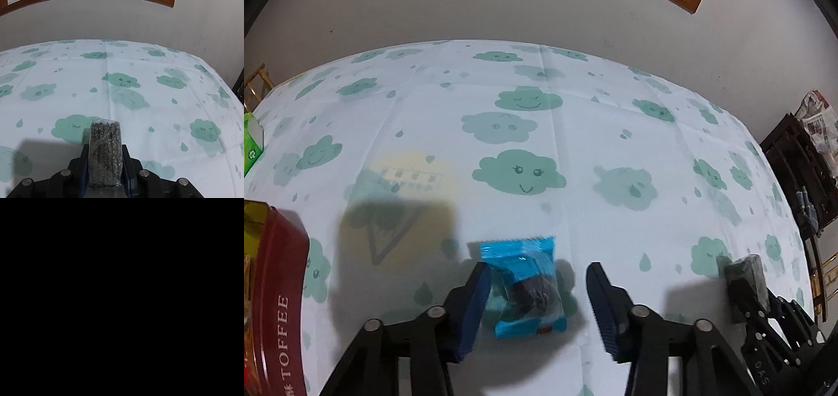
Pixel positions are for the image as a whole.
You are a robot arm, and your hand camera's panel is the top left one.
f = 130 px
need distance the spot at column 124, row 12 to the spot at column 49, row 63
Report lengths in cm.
88
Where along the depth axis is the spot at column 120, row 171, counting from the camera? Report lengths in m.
0.08
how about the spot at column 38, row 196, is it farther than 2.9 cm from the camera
yes
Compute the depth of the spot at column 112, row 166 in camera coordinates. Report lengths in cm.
8
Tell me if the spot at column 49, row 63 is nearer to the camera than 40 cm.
yes
